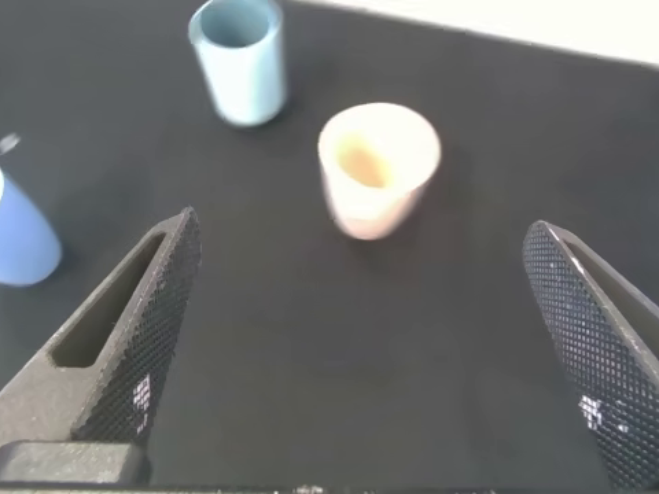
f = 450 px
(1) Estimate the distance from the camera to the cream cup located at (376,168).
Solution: 14.9 inches
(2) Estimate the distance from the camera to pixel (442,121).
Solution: 18.6 inches
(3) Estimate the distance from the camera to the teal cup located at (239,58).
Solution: 14.6 inches
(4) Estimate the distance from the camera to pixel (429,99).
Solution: 19.0 inches
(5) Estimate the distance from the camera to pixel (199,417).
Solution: 13.4 inches
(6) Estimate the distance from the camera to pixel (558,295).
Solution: 4.4 inches
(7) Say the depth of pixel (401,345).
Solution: 14.4 inches
